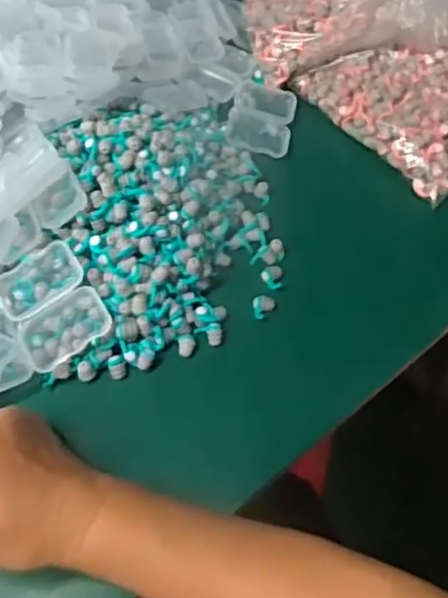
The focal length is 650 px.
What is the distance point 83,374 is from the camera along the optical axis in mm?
463

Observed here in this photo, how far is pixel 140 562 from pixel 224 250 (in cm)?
22.1

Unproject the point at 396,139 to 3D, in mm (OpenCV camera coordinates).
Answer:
(149, -137, 542)

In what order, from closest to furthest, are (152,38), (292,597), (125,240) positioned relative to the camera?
1. (292,597)
2. (125,240)
3. (152,38)

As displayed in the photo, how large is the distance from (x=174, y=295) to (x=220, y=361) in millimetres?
56

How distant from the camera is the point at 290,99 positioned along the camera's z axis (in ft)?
1.92

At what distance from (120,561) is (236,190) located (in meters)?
0.27

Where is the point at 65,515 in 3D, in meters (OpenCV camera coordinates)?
(-0.081, 0.106, 0.381)

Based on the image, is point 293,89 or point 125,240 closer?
point 125,240

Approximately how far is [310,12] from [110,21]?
0.622 ft

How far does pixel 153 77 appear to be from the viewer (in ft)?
1.92

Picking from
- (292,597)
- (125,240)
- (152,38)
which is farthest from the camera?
(152,38)

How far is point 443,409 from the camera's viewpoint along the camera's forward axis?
3.872 feet

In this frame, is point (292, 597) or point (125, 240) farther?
point (125, 240)

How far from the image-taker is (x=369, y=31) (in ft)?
1.82

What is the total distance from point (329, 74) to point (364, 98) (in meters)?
0.05

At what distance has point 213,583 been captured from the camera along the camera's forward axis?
0.37m

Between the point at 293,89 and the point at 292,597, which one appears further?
the point at 293,89

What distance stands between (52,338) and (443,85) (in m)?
0.40

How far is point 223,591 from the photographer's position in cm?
36.9

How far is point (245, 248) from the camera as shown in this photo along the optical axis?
51.4cm

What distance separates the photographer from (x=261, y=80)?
604 mm

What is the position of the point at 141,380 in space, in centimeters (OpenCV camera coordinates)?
(-5.4, 4.9, 46.4)
